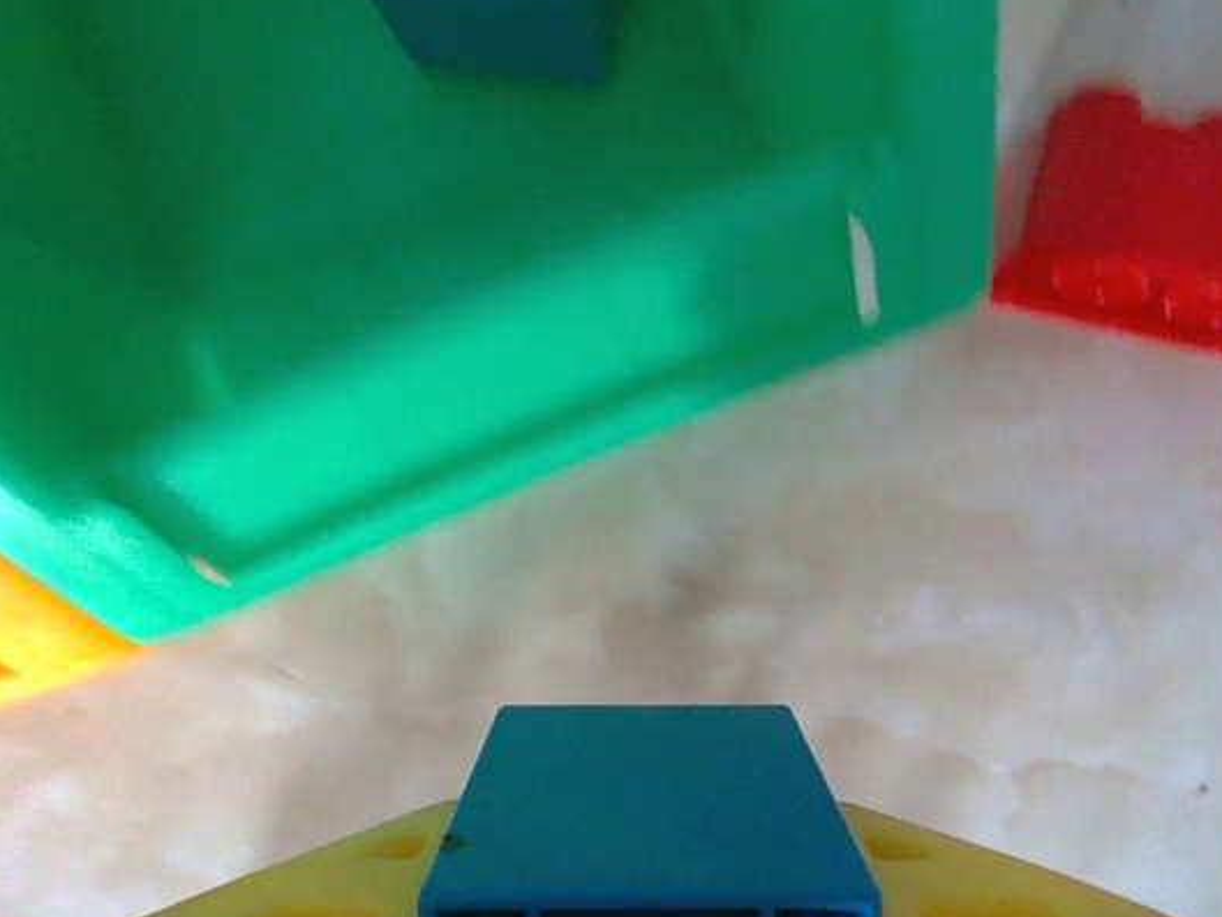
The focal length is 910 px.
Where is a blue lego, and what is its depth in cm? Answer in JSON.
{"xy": [652, 881], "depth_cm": 6.1}
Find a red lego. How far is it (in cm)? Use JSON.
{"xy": [1206, 234], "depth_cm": 11.0}
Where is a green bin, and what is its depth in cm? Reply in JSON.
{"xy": [250, 292], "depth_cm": 14.9}
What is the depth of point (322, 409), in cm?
10.5
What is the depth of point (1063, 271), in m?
0.120
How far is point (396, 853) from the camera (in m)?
0.082
